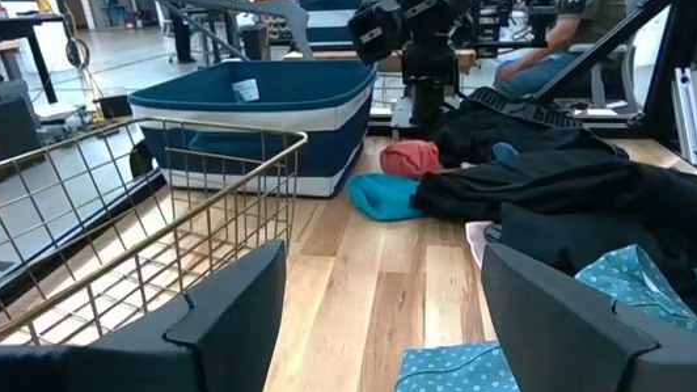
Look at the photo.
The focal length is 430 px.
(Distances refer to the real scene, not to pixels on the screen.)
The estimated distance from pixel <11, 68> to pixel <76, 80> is 0.54 m.
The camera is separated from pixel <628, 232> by 0.32 m.
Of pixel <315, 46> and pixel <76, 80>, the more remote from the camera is pixel <76, 80>.
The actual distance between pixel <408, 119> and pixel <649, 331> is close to 0.71 m.
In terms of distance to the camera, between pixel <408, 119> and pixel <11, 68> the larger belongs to pixel <11, 68>.
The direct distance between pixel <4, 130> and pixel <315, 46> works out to 2.34 m.
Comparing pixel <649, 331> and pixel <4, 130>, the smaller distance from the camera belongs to pixel <649, 331>.
